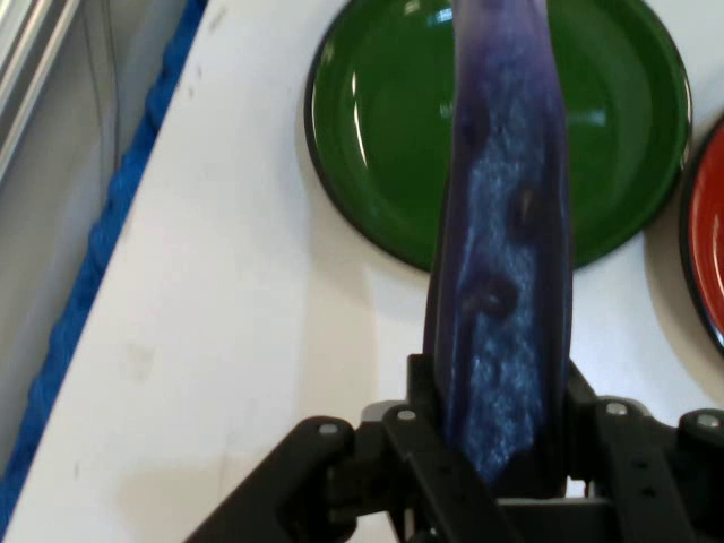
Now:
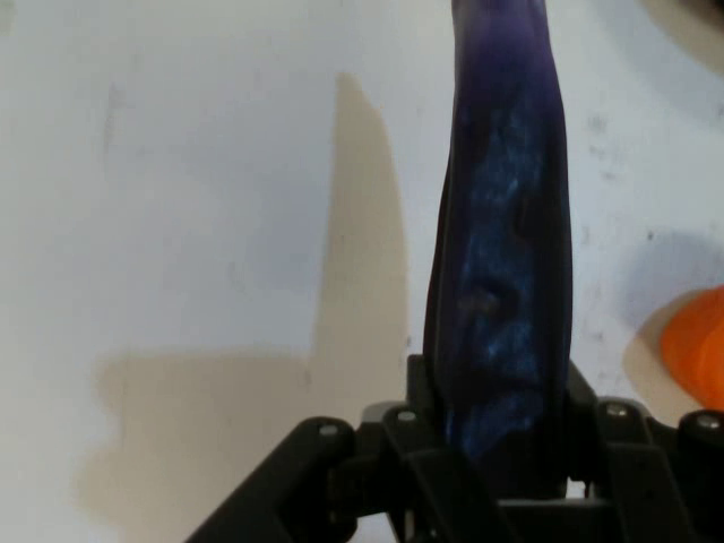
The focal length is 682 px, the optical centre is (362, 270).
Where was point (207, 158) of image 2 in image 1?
hidden
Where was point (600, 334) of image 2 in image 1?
out of view
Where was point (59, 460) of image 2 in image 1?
out of view
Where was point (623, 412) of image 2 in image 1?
on the gripper
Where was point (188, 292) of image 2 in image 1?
out of view
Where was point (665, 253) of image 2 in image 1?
out of view
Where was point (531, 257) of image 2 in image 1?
moved
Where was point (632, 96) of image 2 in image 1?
hidden
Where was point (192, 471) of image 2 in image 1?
out of view
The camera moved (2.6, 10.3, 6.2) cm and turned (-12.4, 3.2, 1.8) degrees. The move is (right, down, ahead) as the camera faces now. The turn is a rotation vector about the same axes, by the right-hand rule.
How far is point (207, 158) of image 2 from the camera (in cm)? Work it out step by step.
Match in image 1: hidden, so can't triangulate
Depth by eye ≈ 33.9 cm
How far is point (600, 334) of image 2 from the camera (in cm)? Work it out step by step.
Match in image 1: out of view, so can't triangulate
Depth by eye ≈ 33.7 cm
